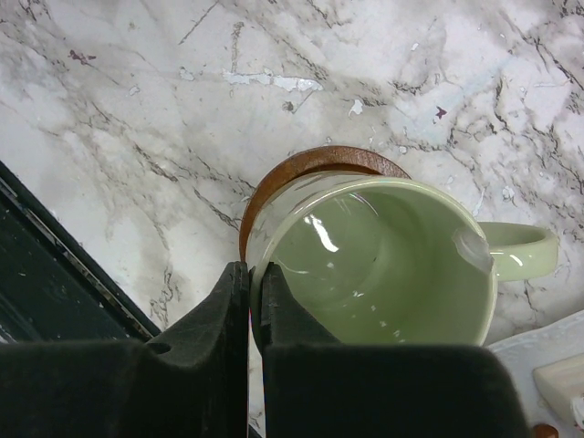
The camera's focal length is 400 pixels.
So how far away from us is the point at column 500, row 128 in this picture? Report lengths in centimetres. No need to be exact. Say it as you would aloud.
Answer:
twenty-three centimetres
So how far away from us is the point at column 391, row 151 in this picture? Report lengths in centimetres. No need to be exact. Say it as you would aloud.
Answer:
twenty-three centimetres
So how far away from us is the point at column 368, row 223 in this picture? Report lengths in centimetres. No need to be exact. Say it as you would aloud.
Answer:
twenty centimetres
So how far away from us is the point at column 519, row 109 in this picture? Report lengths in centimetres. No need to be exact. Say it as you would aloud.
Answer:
twenty-three centimetres
